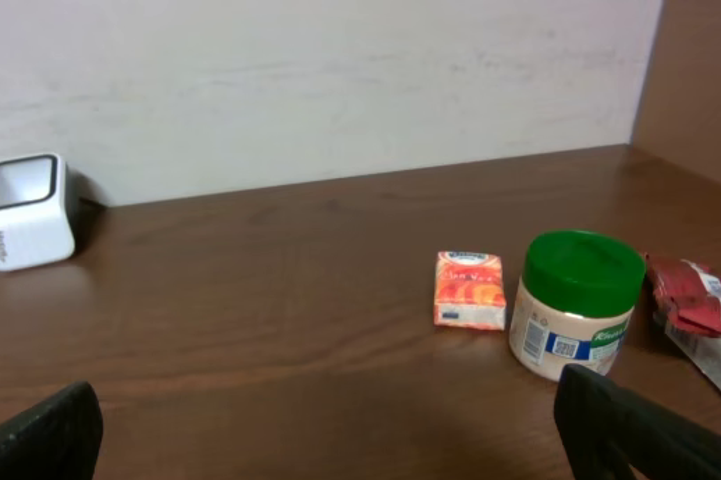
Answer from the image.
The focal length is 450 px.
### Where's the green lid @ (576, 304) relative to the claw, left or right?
That's right.

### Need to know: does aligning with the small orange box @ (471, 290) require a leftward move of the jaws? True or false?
False.

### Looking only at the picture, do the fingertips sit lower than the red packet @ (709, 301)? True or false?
True.

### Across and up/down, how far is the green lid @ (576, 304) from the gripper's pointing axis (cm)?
The in-plane displacement from the gripper axis to the green lid @ (576, 304) amounts to 15.3 cm to the right and 7.0 cm down.

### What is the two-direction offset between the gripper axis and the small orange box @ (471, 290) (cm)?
Shift 11.6 cm to the right and 10.2 cm down.

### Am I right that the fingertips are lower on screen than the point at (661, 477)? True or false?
False.

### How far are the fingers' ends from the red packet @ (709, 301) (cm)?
Estimated at 30.1 cm.

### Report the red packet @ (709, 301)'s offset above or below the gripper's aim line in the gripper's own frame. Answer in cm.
In the end effector's frame, the vertical correction needed to align with the red packet @ (709, 301) is 7.2 cm down.

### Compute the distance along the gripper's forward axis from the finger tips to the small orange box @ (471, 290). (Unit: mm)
231 mm from the fingertips.

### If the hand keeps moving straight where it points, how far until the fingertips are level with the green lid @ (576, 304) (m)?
About 0.159 m.

